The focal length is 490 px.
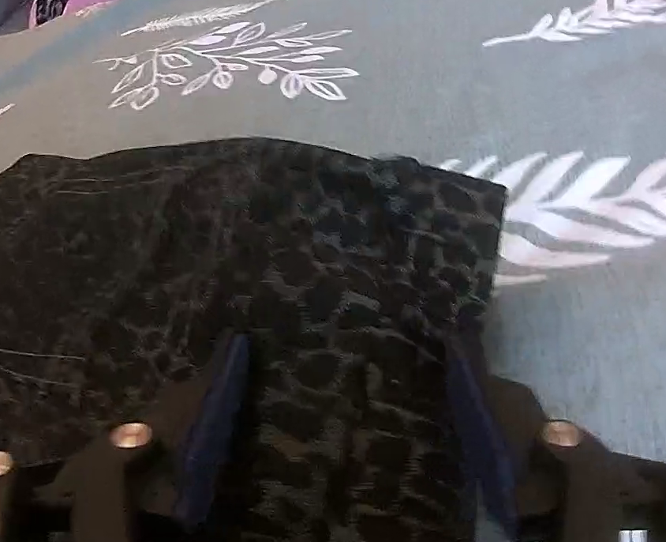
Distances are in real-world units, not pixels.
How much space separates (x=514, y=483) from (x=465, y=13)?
42.3 cm

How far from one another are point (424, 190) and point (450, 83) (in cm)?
19.1

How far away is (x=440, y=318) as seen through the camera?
0.418ft

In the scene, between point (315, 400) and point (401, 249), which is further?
point (401, 249)

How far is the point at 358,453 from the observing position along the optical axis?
0.336 ft

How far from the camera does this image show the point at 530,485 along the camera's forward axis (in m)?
0.068

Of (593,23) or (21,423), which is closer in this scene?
(21,423)

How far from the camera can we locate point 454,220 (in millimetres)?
142

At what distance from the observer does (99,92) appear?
16.89 inches

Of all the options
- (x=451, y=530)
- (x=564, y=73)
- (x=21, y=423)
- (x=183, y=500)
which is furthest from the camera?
(x=564, y=73)

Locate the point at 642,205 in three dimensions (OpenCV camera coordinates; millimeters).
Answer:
(141, -26, 188)

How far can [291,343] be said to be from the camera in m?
0.121

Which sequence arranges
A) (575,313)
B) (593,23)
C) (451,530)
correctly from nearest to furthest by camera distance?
(451,530), (575,313), (593,23)

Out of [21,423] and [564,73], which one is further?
[564,73]

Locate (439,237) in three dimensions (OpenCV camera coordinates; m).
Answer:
(0.031, -0.010, 0.140)

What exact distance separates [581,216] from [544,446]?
0.500 feet

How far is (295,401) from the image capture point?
110 mm

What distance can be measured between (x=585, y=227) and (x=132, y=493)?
7.58 inches

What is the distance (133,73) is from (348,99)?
0.264 metres

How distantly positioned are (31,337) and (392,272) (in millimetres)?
127

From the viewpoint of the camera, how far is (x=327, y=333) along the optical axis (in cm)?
12.2

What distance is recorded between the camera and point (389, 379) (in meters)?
0.114

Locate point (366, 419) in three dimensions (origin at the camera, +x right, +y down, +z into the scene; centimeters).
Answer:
(0.7, 3.4, 10.7)
